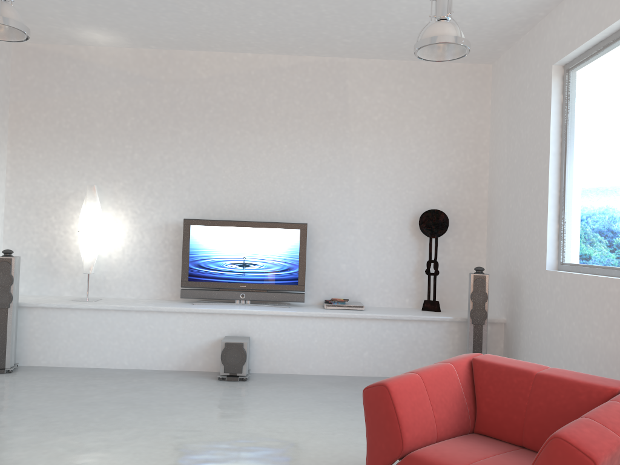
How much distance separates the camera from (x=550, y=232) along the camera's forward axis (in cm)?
470

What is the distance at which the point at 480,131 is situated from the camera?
621cm

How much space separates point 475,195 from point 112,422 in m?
4.45

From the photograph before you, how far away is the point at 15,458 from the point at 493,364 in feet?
9.46

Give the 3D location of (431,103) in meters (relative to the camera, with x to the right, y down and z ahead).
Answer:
(1.40, -1.49, 6.21)

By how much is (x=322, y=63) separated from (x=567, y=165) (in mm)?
2925

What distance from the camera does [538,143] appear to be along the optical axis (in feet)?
16.2

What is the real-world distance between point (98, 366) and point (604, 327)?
15.1 ft

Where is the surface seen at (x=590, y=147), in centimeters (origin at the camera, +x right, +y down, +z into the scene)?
(224, -68, 429)

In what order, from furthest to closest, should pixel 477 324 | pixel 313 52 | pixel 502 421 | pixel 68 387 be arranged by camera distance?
pixel 313 52, pixel 477 324, pixel 68 387, pixel 502 421

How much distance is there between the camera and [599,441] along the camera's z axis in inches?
80.3

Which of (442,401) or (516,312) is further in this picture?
(516,312)

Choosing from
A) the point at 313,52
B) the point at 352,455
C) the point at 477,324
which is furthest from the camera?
the point at 313,52

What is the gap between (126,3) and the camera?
16.3 ft

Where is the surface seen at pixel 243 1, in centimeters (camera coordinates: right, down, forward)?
(-60, -207, 482)

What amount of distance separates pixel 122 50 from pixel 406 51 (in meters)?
3.21

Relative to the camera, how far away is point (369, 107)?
6.19 m

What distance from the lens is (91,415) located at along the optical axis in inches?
160

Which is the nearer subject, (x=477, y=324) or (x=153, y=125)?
(x=477, y=324)

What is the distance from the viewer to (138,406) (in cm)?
430

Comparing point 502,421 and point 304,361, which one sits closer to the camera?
point 502,421

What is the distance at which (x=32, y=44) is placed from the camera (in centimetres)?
610

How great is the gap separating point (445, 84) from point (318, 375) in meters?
3.58
